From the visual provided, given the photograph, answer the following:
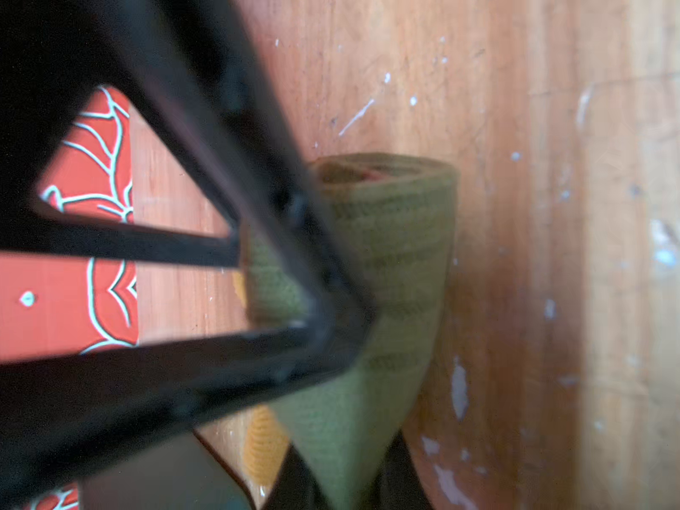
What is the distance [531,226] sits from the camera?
0.070 m

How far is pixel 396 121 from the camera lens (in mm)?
97

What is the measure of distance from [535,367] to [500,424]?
0.019 metres

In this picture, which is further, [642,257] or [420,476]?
[420,476]

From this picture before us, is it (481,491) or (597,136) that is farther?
(481,491)

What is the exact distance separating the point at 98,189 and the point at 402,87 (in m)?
0.587

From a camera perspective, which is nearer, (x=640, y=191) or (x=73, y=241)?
(x=640, y=191)

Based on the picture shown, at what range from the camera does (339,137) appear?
118 millimetres

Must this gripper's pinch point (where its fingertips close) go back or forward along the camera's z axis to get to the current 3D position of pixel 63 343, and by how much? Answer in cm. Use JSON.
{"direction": "forward", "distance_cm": 37.5}

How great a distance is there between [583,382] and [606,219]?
35mm

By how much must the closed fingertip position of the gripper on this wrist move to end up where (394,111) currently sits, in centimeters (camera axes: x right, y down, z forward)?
(1.9, -9.4, 0.2)

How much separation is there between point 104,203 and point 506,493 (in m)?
0.630

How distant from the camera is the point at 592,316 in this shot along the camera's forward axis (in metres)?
0.063

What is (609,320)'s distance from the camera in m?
0.061

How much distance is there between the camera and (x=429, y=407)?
9.4 cm

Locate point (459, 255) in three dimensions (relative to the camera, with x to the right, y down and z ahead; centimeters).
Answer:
(3.5, 0.0, 8.4)

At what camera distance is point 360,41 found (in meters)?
0.107

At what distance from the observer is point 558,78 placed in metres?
0.064

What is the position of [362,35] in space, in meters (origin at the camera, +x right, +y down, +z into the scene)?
(0.008, -0.078, 0.106)

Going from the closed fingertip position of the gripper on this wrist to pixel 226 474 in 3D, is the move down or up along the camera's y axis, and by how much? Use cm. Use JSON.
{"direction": "down", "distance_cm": 10.5}

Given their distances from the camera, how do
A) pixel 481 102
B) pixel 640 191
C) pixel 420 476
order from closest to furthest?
pixel 640 191, pixel 481 102, pixel 420 476

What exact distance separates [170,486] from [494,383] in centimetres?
23.9

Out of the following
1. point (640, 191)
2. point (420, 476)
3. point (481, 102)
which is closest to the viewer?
point (640, 191)

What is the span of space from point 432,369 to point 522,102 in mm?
75

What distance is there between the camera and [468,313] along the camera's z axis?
0.083 m

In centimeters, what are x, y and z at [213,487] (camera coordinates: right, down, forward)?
(-8.9, 15.2, 20.5)

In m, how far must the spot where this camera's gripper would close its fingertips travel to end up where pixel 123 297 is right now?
0.574
